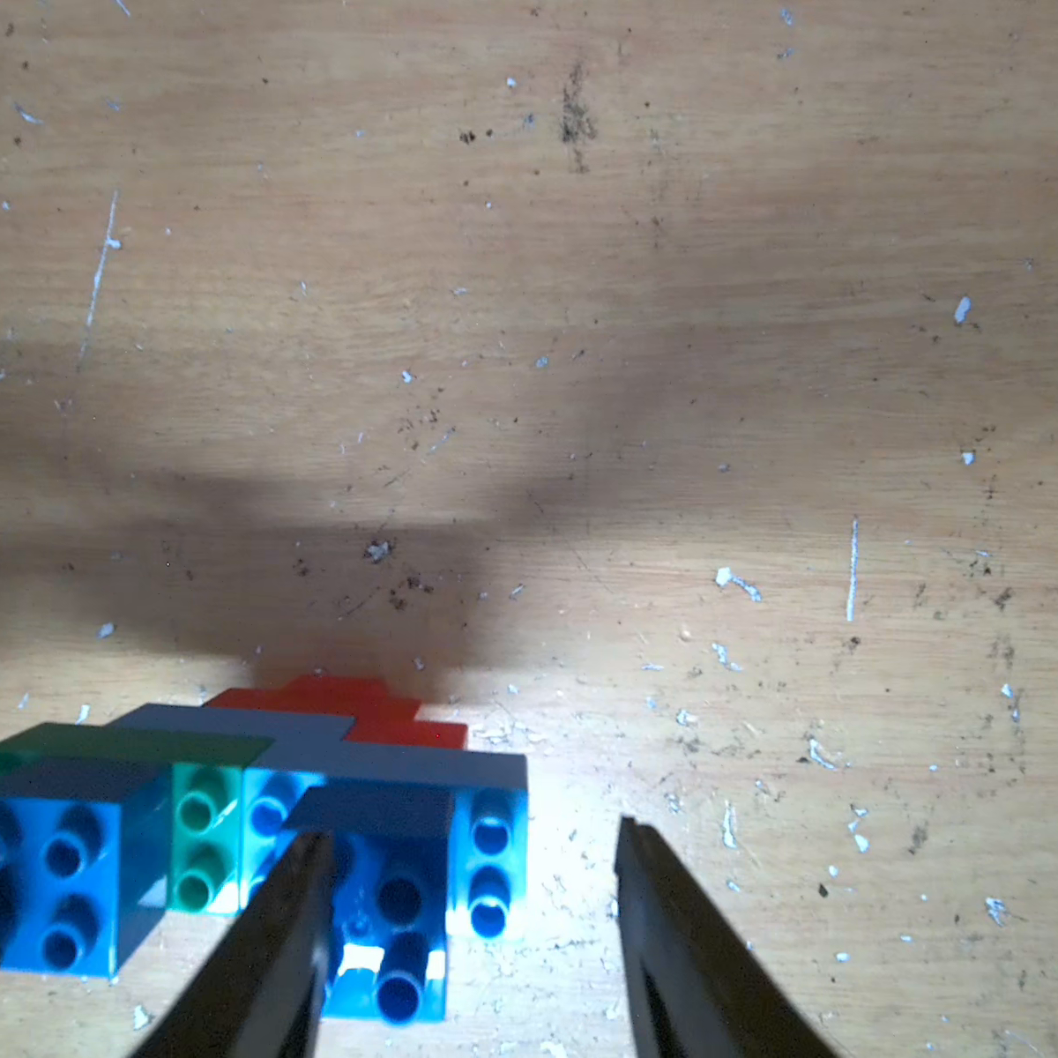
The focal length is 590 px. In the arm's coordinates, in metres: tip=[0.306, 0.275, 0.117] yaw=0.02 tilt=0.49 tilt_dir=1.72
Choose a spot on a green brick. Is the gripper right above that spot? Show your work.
Green brick: pixel (52, 740)
Going straight down, the gripper lands at: (465, 811)
Offset right in the image ≈ -0.092 m
Offset up in the image ≈ 0.008 m
Image right, in the arm's axes = (cos(yaw), sin(yaw)) = (cos(0.02), sin(0.02)) = (1.000, 0.020)
Image up, in the arm's axes = (-sin(yaw), cos(yaw)) = (-0.020, 1.000)
Move = offset right × image right + offset up × image up = -0.092 × (1.000, 0.020) + 0.008 × (-0.020, 1.000) = (-0.092, 0.006) m
Target = tip + move = (0.306, 0.275) + (-0.092, 0.006) = (0.214, 0.281) m
Distance to move = √((-0.092)² + 0.006²) = 0.092 m
Lined up (within 0.02 m)? 0.092 ≥ 0.02, so no
